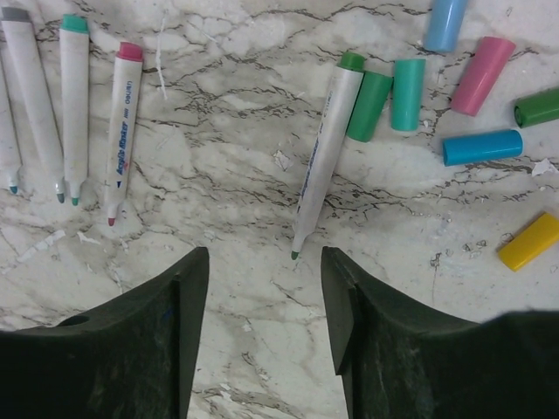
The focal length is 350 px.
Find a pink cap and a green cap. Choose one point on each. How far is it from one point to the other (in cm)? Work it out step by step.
Pink cap: at (493, 52), depth: about 13.6 cm
Green cap: at (376, 86), depth: about 15.3 cm
Gap in the image plane: about 4.3 cm
Depth gap = 15.3 - 13.6 = 1.7 cm
Straight-line distance = sqrt(gap in the image plane^2 + depth gap^2) = sqrt(4.3^2 + 1.7^2) = 4.6 cm
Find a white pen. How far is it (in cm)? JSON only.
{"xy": [16, 24], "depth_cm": 18.1}
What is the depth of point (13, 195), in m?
0.24
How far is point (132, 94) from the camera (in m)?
0.18
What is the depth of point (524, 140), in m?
0.15
